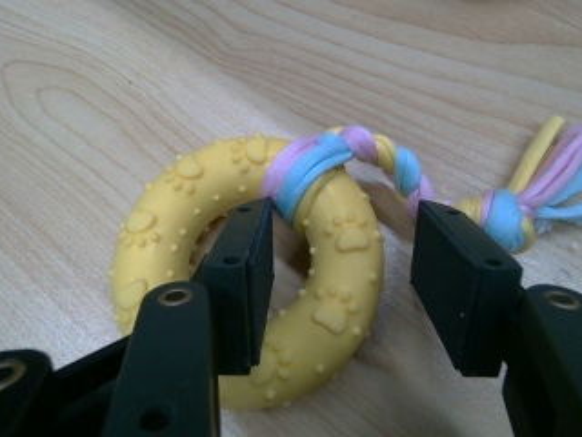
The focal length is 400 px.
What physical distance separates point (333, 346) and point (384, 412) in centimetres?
2.5

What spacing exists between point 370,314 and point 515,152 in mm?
74

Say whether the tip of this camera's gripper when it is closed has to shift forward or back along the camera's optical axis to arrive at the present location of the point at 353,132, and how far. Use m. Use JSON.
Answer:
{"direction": "back", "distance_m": 0.017}

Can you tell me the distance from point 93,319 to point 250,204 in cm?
6.1

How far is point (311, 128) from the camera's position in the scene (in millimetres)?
129

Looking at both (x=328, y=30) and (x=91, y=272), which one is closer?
(x=91, y=272)

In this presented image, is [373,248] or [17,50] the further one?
[17,50]

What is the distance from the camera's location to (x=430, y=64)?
134mm

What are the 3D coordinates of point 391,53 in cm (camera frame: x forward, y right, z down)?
(13.8, 3.6, -5.8)

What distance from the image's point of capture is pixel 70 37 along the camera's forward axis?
0.157 metres

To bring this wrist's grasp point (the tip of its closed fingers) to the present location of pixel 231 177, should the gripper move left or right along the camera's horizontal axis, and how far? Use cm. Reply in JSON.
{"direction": "left", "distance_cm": 3.0}

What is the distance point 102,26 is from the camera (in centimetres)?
15.8

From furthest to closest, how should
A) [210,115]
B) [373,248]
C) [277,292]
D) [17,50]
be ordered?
[17,50]
[210,115]
[277,292]
[373,248]

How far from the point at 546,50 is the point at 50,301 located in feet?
0.585

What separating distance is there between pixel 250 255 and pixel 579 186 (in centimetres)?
9.5

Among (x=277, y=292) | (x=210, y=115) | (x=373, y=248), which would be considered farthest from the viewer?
(x=210, y=115)

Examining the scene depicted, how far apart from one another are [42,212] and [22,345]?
0.132 ft

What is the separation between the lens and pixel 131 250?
9.9 cm

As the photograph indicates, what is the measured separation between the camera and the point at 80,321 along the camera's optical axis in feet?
0.370

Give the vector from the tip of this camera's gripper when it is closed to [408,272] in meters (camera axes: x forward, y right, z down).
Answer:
(-0.004, 0.018, 0.008)

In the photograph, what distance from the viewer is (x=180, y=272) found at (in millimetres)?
93

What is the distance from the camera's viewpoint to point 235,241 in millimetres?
73

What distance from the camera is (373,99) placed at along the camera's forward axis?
131 millimetres

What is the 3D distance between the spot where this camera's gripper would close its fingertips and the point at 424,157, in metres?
0.038

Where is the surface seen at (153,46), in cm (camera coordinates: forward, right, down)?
(15.1, -5.1, -6.5)

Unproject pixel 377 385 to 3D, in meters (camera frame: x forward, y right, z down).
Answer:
(0.098, 0.022, 0.042)

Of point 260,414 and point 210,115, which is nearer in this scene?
point 260,414
